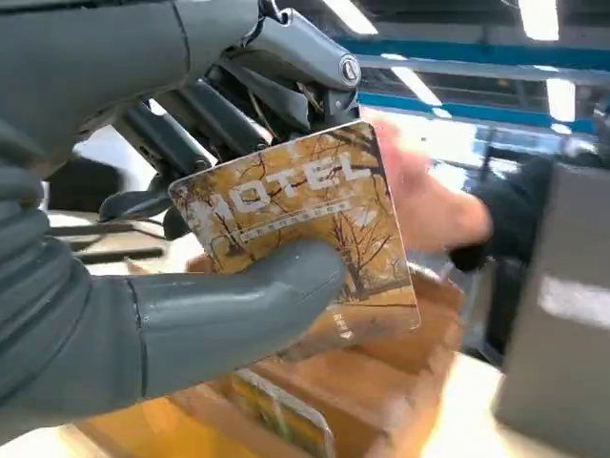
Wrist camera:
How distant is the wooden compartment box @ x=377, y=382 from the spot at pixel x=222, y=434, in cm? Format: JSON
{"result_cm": 11.1}
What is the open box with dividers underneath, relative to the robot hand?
The open divided box is below the card that the robot hand is holding.
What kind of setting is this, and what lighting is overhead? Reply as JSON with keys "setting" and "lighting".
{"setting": "indoor workspace", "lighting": "bright strip lights"}
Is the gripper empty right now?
No, it's holding a card.
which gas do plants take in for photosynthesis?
Carbon dioxide
